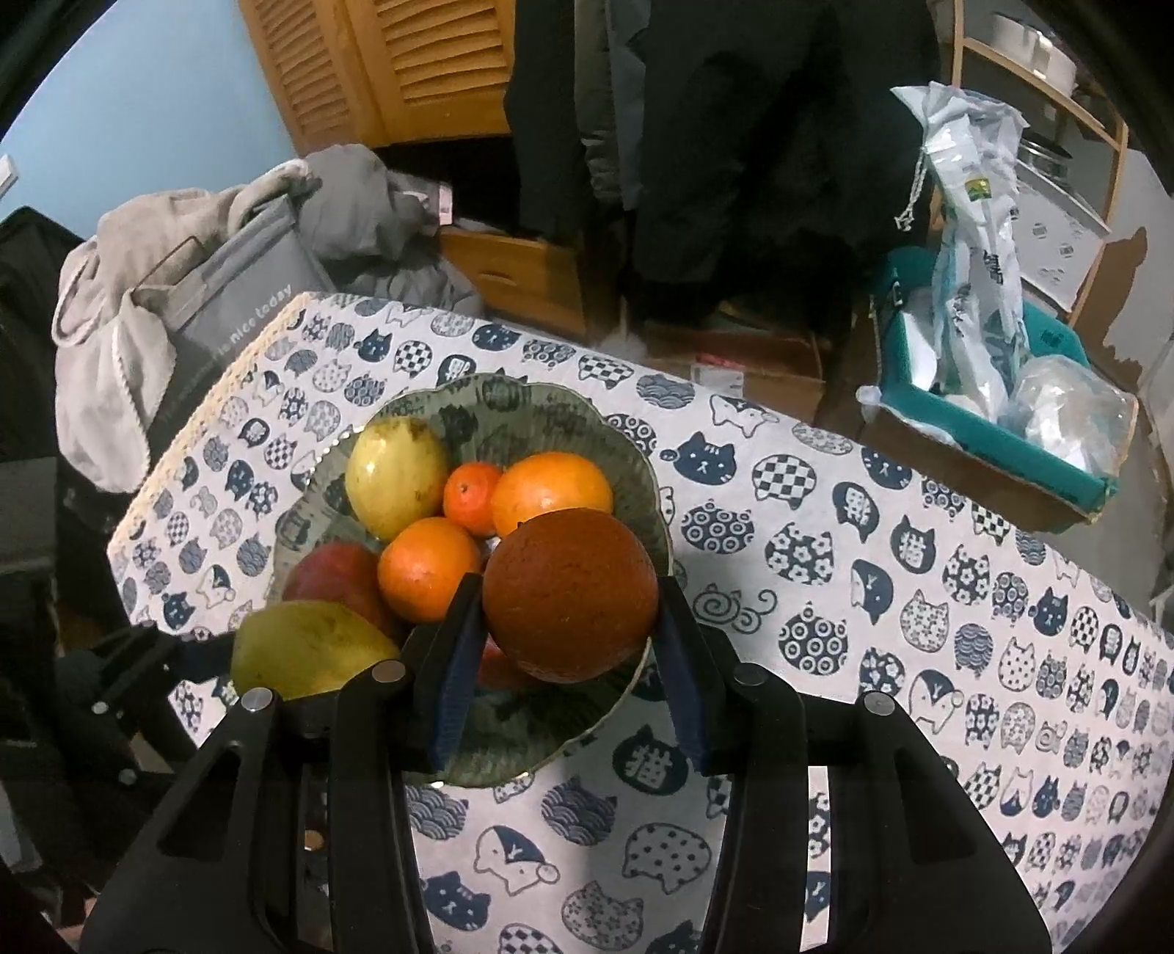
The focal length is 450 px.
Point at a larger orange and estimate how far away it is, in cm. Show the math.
Pixel: (544, 481)
Edge pixels: (491, 502), (604, 476)
Apparent size = sqrt((604 - 491)^2 + (502 - 476)^2) = 116 px
True size ≈ 6.0 cm
Distance from the camera = focal length * true size / apparent size = 450 * 6.0 / 116 = 23.3 cm
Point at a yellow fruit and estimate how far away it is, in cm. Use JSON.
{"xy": [299, 647], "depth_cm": 13.7}
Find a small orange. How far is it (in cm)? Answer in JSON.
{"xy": [430, 558], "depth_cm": 22.3}
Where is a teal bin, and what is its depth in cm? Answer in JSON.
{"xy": [907, 269], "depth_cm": 37.4}
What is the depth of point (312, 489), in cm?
27.9
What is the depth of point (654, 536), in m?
0.22
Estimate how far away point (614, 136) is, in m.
0.38
